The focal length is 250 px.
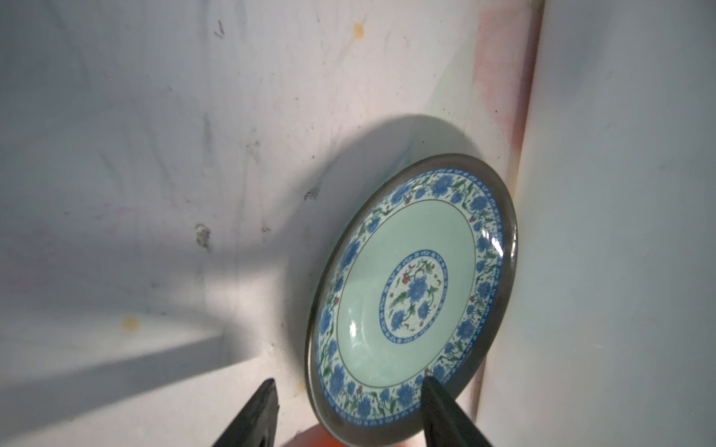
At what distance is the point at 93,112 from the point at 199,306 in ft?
0.19

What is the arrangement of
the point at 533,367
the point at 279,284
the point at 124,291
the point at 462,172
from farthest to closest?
the point at 533,367 > the point at 462,172 > the point at 279,284 > the point at 124,291

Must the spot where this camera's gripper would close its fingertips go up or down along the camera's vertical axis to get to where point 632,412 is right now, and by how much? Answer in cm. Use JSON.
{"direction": "down", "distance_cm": 2.7}

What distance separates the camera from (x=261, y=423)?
7.4 cm

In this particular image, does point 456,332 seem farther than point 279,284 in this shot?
Yes

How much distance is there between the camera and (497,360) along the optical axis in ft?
0.65

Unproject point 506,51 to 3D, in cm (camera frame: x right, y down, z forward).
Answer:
(8.8, -10.0, 13.9)

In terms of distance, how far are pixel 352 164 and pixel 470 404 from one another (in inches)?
8.96

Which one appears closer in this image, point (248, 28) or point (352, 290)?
point (248, 28)

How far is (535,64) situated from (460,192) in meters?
0.09

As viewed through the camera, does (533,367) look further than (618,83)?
Yes

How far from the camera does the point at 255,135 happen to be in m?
0.09

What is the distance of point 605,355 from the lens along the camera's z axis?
0.438ft

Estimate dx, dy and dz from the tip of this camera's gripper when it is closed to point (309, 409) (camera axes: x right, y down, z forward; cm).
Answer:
(-1.9, 2.8, 3.3)

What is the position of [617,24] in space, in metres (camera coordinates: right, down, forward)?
(0.123, -0.094, 0.116)

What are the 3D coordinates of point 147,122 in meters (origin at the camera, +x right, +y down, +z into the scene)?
(-0.056, -0.032, 0.070)

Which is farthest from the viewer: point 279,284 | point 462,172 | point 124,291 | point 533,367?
point 533,367

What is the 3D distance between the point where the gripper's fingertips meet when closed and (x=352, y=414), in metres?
0.05

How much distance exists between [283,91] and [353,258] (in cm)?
6.7

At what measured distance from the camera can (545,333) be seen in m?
0.16

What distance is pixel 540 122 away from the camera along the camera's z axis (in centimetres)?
14.8

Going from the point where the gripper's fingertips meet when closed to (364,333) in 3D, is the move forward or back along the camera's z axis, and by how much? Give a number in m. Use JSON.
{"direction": "forward", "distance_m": 0.039}

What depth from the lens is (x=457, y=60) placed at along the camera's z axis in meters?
0.12

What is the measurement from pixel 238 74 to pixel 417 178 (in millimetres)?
79

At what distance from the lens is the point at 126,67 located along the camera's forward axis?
6.6cm

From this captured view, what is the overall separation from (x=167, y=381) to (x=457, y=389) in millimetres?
168

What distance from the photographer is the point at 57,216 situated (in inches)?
2.59
